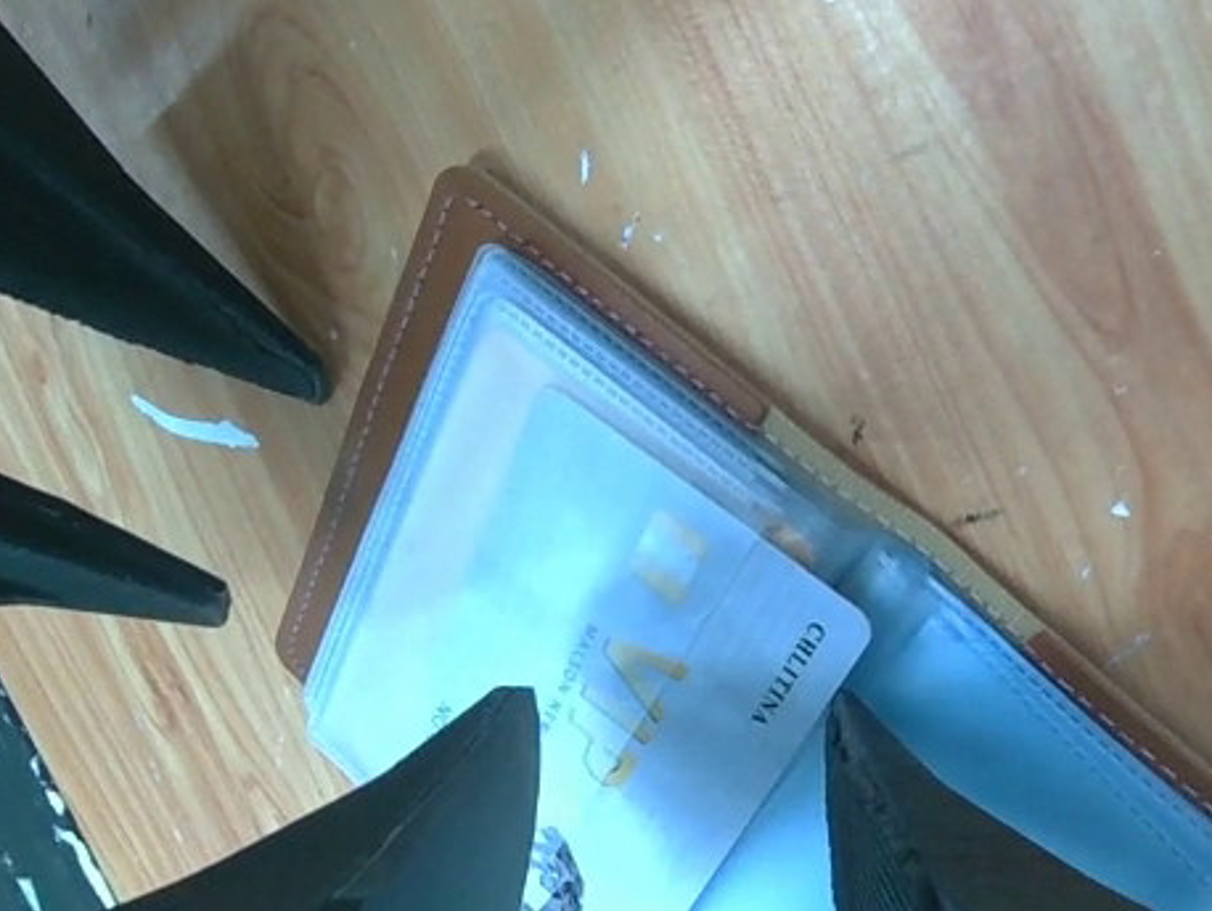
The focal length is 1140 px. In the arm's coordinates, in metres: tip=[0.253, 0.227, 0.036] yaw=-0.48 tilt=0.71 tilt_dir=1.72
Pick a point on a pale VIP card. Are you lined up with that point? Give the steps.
Pale VIP card: pixel (684, 644)
Where the gripper would land if lowered straight down: (692, 699)
Error right in the image ≈ -0.001 m
Error up in the image ≈ 0.007 m
Image right, in the arm's axes = (cos(yaw), sin(yaw)) = (cos(-0.48), sin(-0.48)) = (0.887, -0.462)
Image up, in the arm's axes = (-sin(yaw), cos(yaw)) = (0.462, 0.887)
Move = error right × image right + error up × image up = -0.001 × (0.887, -0.462) + 0.007 × (0.462, 0.887) = (0.002, 0.007) m
New position = tip + move = (0.253, 0.227) + (0.002, 0.007) = (0.255, 0.234) m
Distance to move = √(0.002² + 0.007²) = 0.007 m
Lined up (within 0.02 m)? 0.007 < 0.02, so yes
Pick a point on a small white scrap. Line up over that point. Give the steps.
Small white scrap: pixel (218, 432)
Where the gripper would land if lowered straight down: (692, 699)
Error right in the image ≈ -0.106 m
Error up in the image ≈ 0.024 m
Image right, in the arm's axes = (cos(yaw), sin(yaw)) = (cos(-0.48), sin(-0.48)) = (0.887, -0.462)
Image up, in the arm's axes = (-sin(yaw), cos(yaw)) = (0.462, 0.887)
Move = error right × image right + error up × image up = -0.106 × (0.887, -0.462) + 0.024 × (0.462, 0.887) = (-0.083, 0.070) m
New position = tip + move = (0.253, 0.227) + (-0.083, 0.070) = (0.170, 0.297) m
Distance to move = √((-0.083)² + 0.070²) = 0.109 m
Already lined up (within 0.02 m)? 0.109 ≥ 0.02, so no
